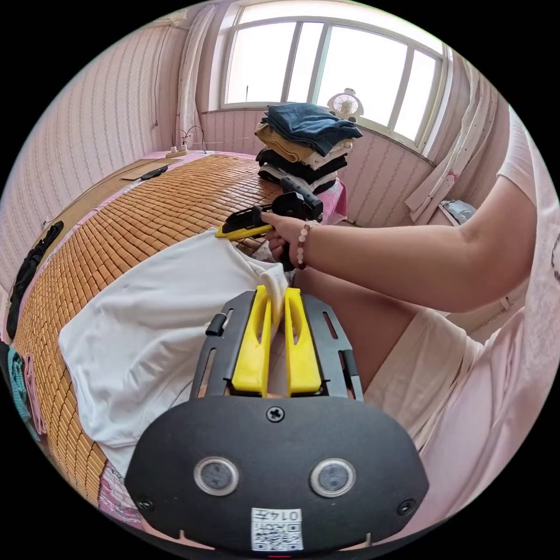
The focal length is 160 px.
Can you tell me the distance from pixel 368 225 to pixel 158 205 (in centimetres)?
167.4

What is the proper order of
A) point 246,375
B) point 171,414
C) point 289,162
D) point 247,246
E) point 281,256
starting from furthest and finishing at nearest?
point 289,162 → point 247,246 → point 281,256 → point 246,375 → point 171,414

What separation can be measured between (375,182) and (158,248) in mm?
1567

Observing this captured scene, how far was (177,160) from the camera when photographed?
32.64 inches

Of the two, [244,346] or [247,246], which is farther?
[247,246]

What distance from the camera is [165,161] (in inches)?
32.32

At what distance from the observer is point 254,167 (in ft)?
2.400

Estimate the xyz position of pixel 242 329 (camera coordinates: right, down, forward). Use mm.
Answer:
(-21, 23, 83)

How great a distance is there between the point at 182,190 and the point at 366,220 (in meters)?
1.537

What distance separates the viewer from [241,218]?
31.1 centimetres

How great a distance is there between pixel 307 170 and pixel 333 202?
201 mm

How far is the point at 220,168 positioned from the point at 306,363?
3.143ft

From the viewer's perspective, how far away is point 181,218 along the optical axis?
41.1 cm

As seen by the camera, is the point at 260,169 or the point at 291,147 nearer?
the point at 291,147

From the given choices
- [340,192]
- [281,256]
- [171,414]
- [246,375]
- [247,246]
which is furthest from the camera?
[340,192]

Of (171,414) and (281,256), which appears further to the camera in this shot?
(281,256)

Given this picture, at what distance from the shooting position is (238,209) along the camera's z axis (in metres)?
0.458

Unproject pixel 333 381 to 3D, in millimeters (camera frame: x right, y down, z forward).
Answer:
(22, 40, 60)

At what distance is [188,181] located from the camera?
584 mm

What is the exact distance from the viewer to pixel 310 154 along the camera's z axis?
413 mm

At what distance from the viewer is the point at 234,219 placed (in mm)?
315

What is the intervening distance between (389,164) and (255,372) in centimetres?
161.2

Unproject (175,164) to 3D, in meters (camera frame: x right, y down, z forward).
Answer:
(-0.696, -0.788, 0.756)
